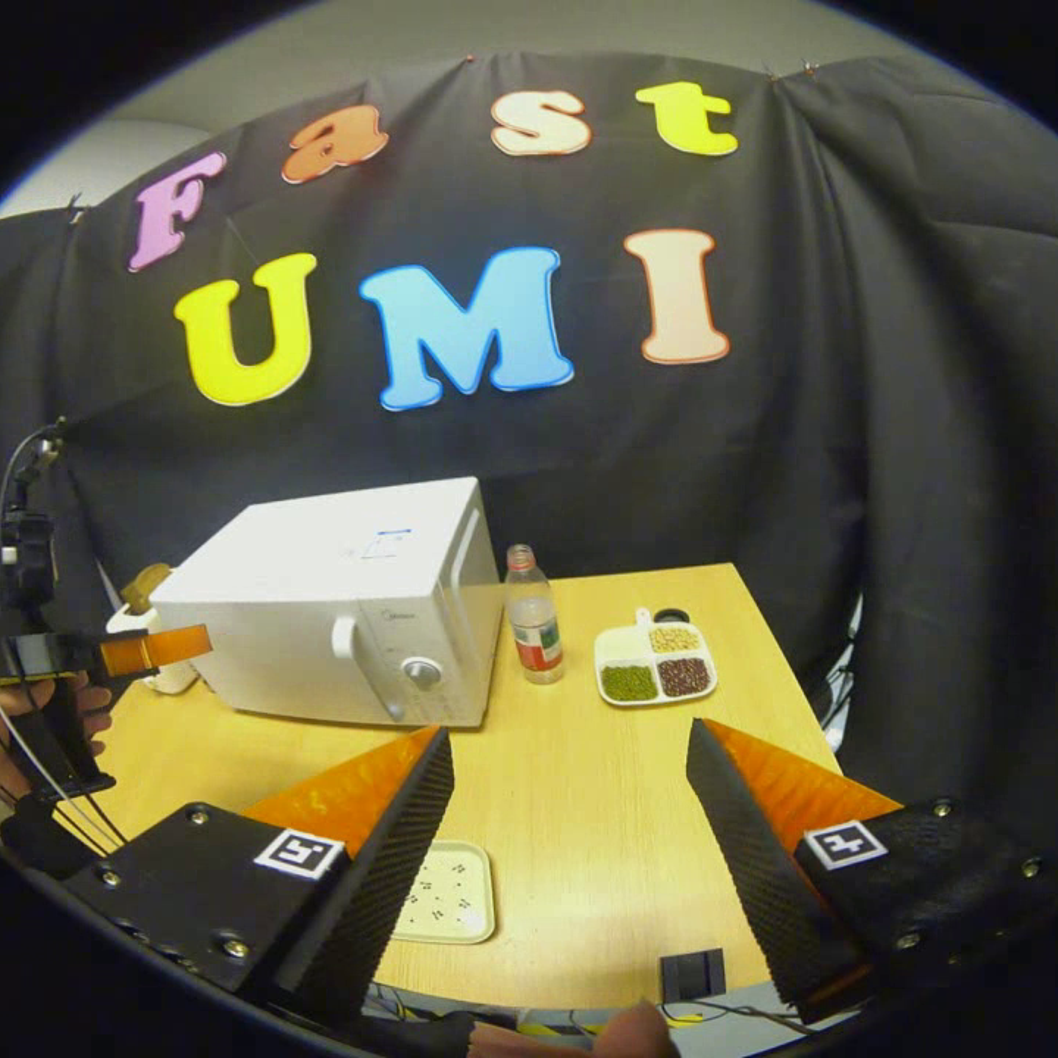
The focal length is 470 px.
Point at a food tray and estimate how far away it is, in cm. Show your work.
Position in the image: (623, 644)
Opposite edges: (595, 664), (707, 648)
Size in the image = sqrt((707 - 595)^2 + (664 - 648)^2) = 113 px
Real size ≈ 15.6 cm
Depth = focal length * real size / size in the image = 470 * 15.6 / 113 = 64.9 cm
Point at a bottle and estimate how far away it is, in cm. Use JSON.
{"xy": [532, 597], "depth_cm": 54.9}
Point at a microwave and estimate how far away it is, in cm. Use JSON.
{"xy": [343, 585], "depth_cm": 44.5}
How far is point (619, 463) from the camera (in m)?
0.794
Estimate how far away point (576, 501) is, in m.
0.822
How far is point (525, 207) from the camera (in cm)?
61.3
